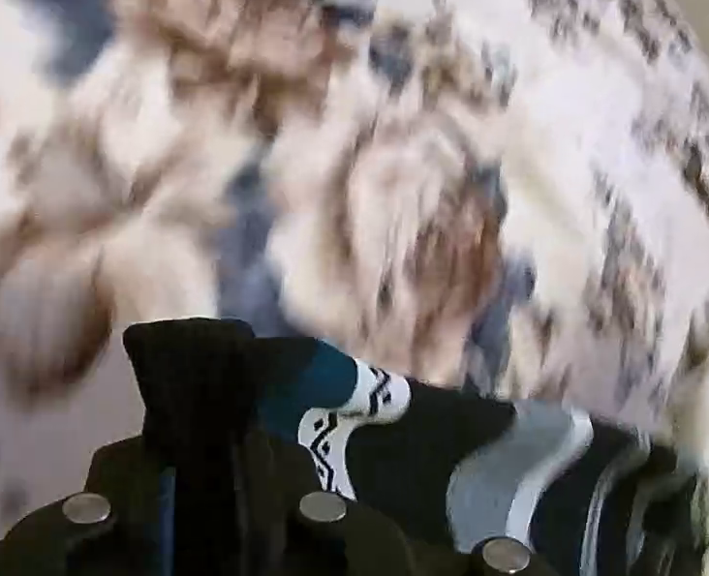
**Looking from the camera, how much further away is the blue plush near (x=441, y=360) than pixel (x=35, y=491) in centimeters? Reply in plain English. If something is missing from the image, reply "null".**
null

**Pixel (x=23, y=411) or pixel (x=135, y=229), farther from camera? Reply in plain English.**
Looks like pixel (x=135, y=229).

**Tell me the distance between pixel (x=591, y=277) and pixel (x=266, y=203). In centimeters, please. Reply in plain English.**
Estimated: 33.0 cm.

